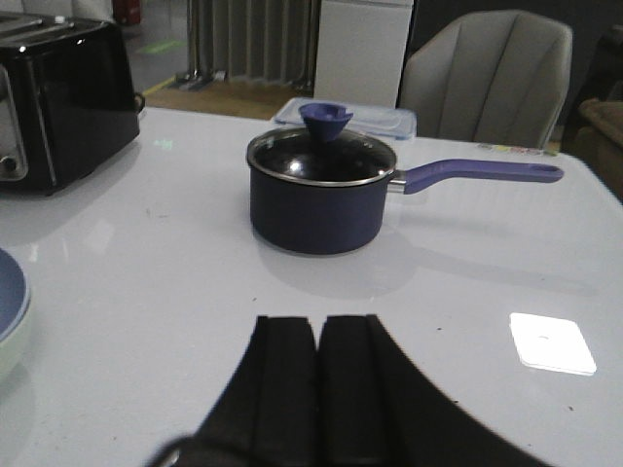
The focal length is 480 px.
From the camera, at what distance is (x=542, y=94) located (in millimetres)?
1365

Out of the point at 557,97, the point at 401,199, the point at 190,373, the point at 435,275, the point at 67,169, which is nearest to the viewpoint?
the point at 190,373

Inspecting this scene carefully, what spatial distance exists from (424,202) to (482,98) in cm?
102.0

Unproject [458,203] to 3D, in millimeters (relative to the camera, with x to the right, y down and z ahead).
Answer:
(211, -26, 673)

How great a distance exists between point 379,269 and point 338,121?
165 mm

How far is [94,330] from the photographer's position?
409mm

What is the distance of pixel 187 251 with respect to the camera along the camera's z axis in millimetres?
522

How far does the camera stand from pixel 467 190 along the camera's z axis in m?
0.714

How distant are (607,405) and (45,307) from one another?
0.475 meters

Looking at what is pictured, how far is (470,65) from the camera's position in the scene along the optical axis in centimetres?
151.3

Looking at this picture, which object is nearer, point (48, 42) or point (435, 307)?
point (435, 307)

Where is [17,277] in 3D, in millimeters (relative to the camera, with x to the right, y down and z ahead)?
(-218, 42, 362)

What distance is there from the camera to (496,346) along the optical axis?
1.399 feet

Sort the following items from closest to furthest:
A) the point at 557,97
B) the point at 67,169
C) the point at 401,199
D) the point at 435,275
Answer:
the point at 435,275
the point at 67,169
the point at 401,199
the point at 557,97

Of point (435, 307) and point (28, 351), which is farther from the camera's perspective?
point (435, 307)

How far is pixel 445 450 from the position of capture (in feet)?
0.232

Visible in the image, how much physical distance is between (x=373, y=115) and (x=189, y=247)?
0.372 metres

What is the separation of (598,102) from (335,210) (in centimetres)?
150.8

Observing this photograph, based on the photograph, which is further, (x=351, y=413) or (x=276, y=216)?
(x=276, y=216)

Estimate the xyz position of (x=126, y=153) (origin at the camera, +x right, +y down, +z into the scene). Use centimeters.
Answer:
(-28.1, -10.6, 74.3)

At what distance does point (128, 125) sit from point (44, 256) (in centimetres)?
29.6

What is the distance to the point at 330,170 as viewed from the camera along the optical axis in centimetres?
50.4

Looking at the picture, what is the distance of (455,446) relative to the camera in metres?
0.072
